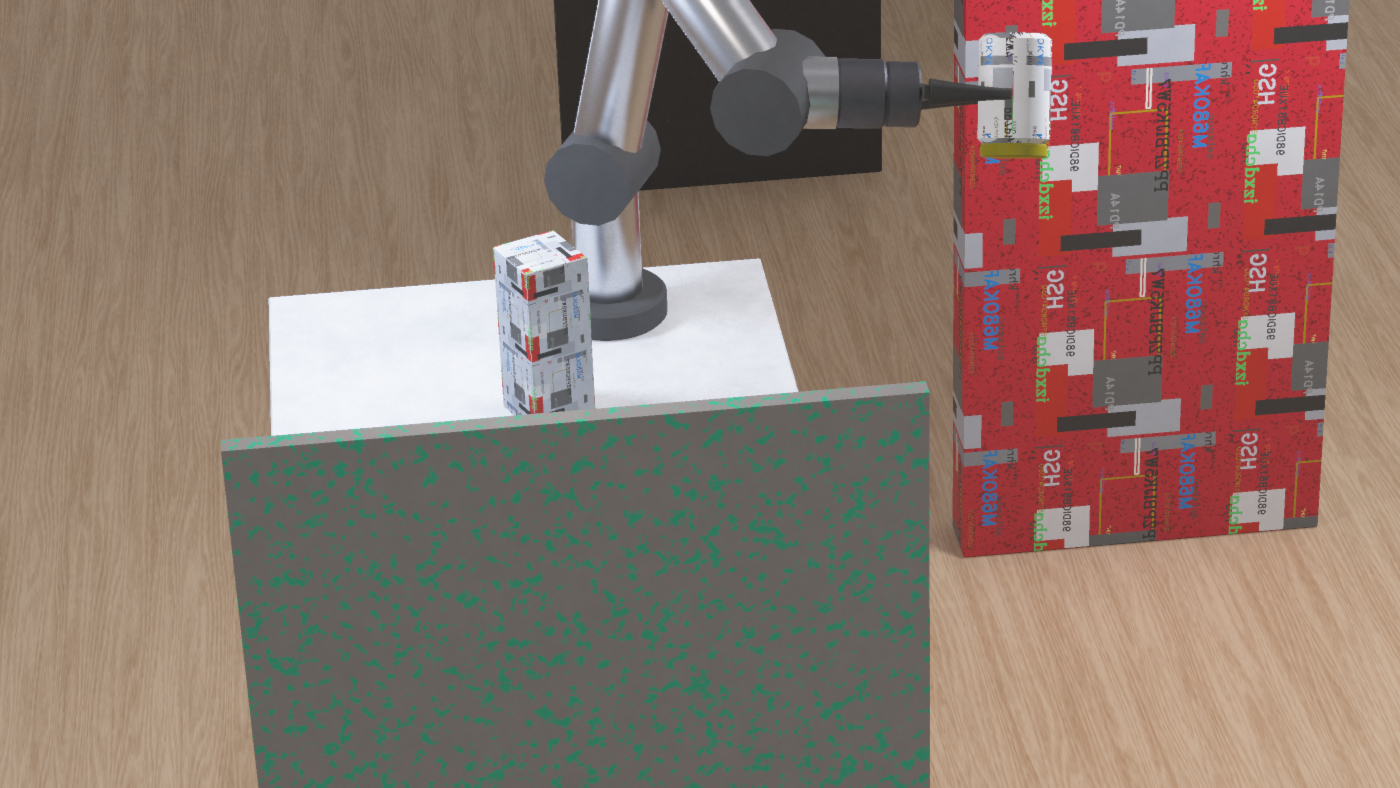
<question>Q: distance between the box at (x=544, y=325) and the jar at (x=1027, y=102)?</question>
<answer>Best guess: 0.57 m.</answer>
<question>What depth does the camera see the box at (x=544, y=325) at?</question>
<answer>It's roughly 3.85 m from the lens.</answer>
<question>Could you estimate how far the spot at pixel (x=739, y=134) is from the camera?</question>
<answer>Its depth is about 3.81 m.</answer>
